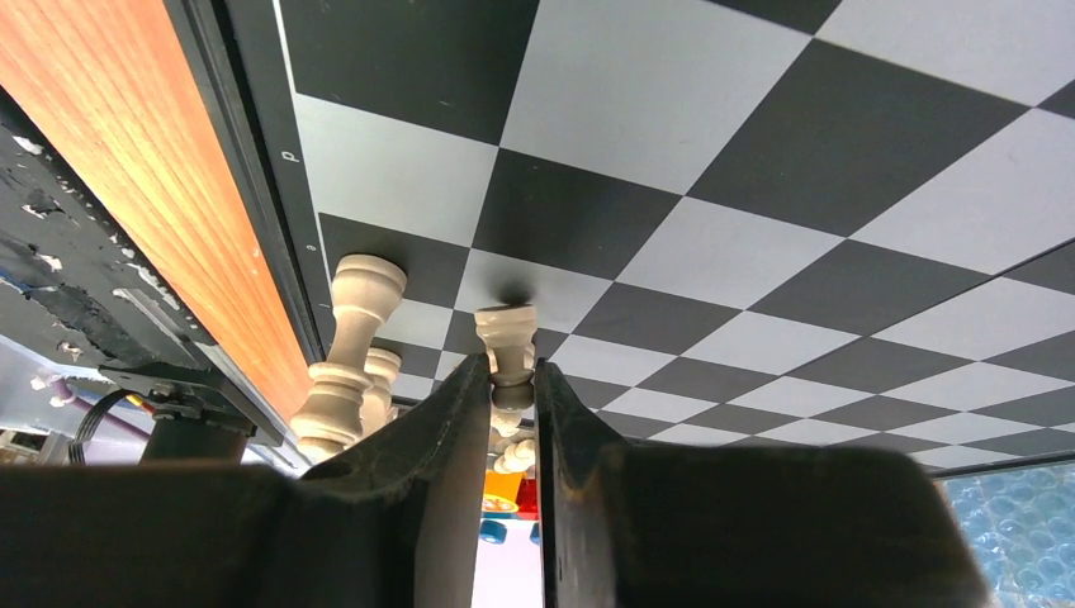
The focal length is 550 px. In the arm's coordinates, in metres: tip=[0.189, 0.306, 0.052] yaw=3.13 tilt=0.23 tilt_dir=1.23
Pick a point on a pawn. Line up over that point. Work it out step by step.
Pawn: pixel (370, 279)
Going straight down, the gripper lands at: (510, 366)
Error right in the picture ~ -0.034 m
Error up in the picture ~ 0.026 m
Picture right, in the arm's axes = (cos(yaw), sin(yaw)) = (cos(3.13), sin(3.13)) = (-1.000, 0.012)
Picture up, in the arm's axes = (-sin(yaw), cos(yaw)) = (-0.012, -1.000)
Move = error right * picture right + error up * picture up = -0.034 * (-1.000, 0.012) + 0.026 * (-0.012, -1.000) = (0.034, -0.026) m
Goal = tip + move = (0.189, 0.306) + (0.034, -0.026) = (0.223, 0.280) m
Length of the move = sqrt(0.034**2 + (-0.026)**2) = 0.043 m
Already lined up (within 0.02 m)? 0.043 >= 0.02, so no
